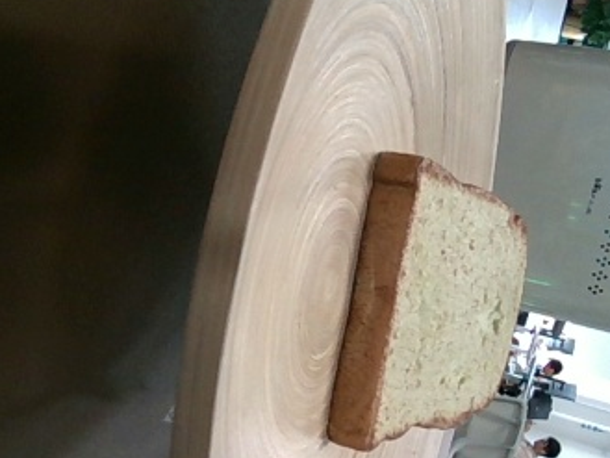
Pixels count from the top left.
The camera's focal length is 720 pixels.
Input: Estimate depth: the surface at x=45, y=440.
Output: Depth: 18.7 cm.
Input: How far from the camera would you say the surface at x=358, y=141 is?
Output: 22.6 cm, roughly.
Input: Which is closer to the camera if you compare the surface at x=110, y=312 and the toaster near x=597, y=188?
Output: The surface at x=110, y=312 is closer to the camera.
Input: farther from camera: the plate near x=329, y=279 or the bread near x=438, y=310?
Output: the bread
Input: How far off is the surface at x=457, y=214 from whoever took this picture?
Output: Roughly 26.9 cm.
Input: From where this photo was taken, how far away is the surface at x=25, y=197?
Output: Approximately 16.3 cm.
